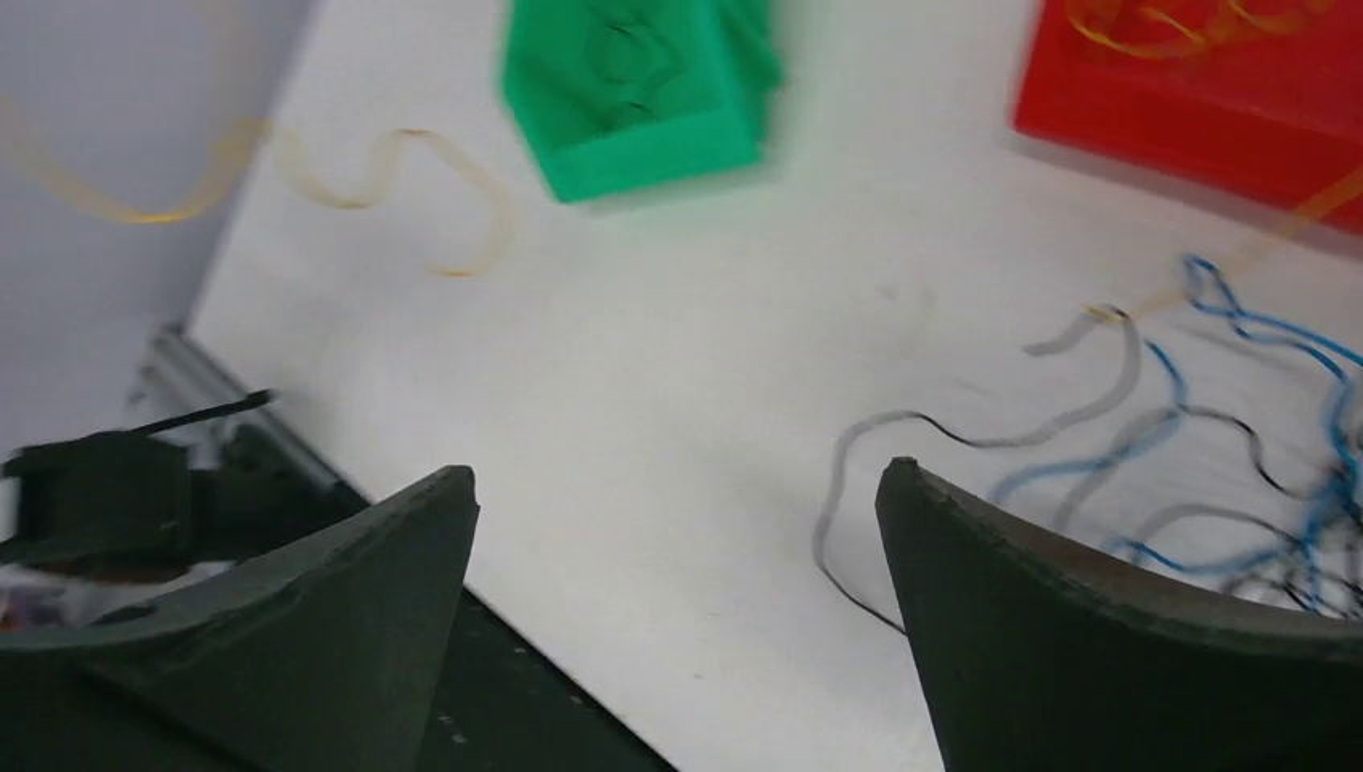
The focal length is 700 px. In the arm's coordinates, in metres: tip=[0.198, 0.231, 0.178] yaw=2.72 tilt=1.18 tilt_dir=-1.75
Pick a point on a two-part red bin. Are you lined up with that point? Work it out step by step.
Two-part red bin: pixel (1228, 111)
Where the gripper would land if it went straight down: (887, 514)
Error right in the picture ≈ 0.126 m
Error up in the picture ≈ 0.113 m
Picture right, in the arm's axes = (cos(yaw), sin(yaw)) = (cos(2.72), sin(2.72)) = (-0.912, 0.409)
Picture up, in the arm's axes = (-sin(yaw), cos(yaw)) = (-0.409, -0.912)
Move = error right × picture right + error up × picture up = 0.126 × (-0.912, 0.409) + 0.113 × (-0.409, -0.912) = (-0.161, -0.052) m
New position = tip + move = (0.198, 0.231) + (-0.161, -0.052) = (0.037, 0.179) m
Length of the move = √((-0.161)² + (-0.052)²) = 0.169 m
Lined up (within 0.02 m)? 0.169 ≥ 0.02, so no
